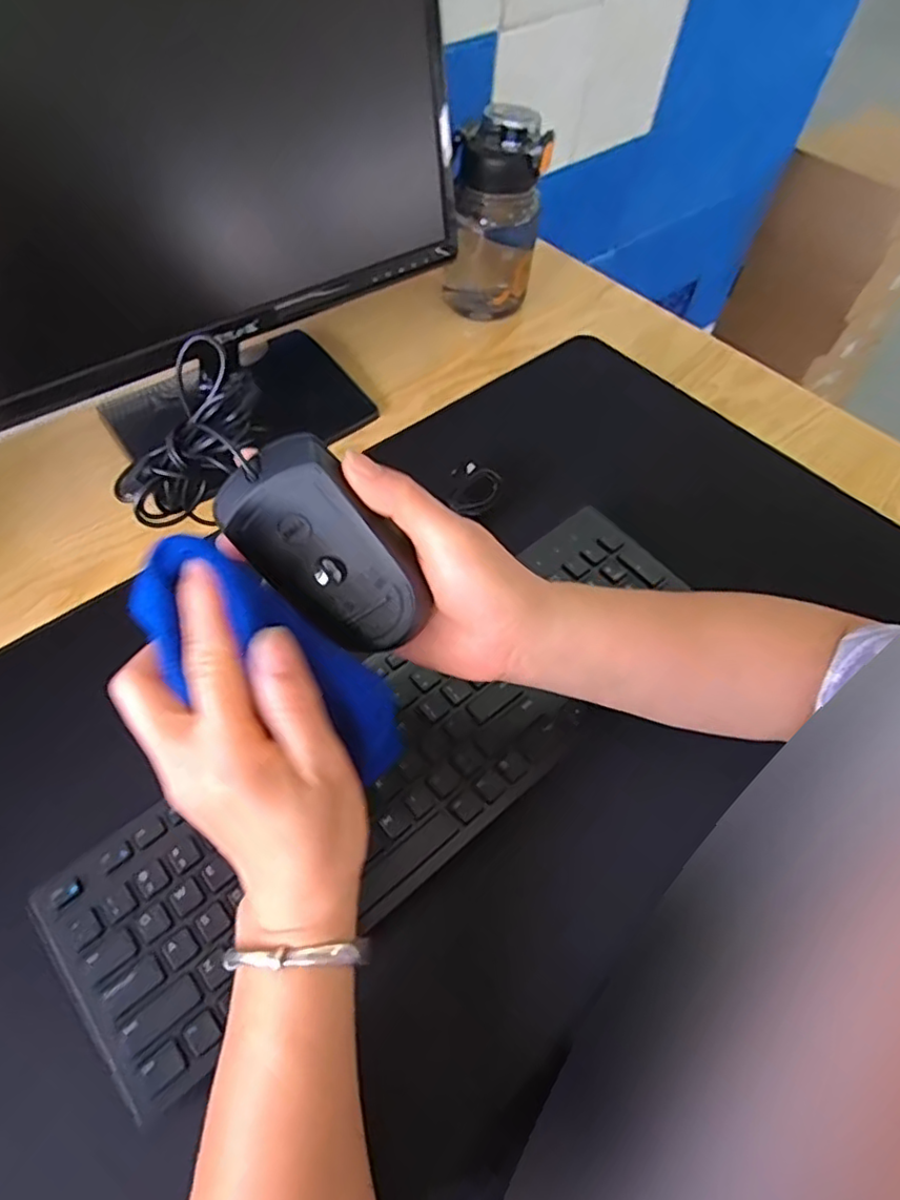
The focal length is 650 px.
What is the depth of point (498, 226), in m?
0.586
